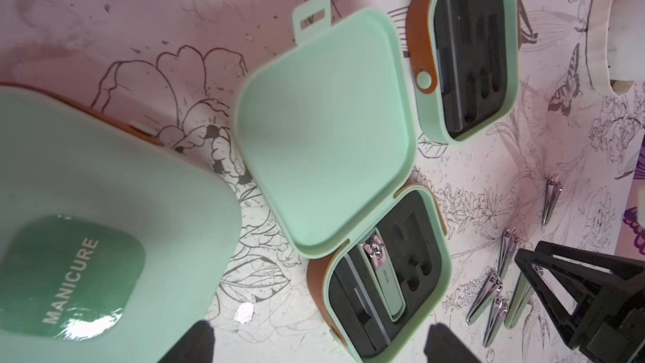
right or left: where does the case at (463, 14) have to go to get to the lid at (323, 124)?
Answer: Left
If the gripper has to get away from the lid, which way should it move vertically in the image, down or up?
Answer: Down
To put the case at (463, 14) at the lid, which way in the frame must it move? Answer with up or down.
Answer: Down
